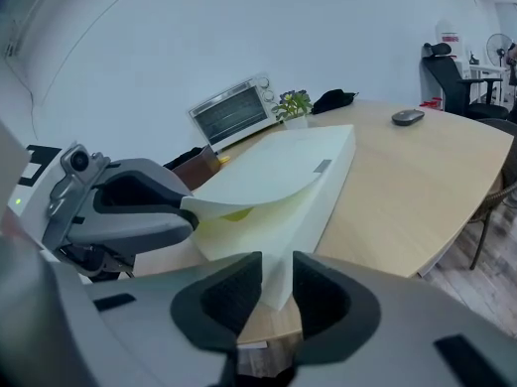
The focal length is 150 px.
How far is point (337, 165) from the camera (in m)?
0.194
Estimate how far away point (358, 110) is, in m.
0.497
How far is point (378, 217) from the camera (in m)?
0.159
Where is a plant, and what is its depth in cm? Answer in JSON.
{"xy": [292, 104], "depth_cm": 41.5}
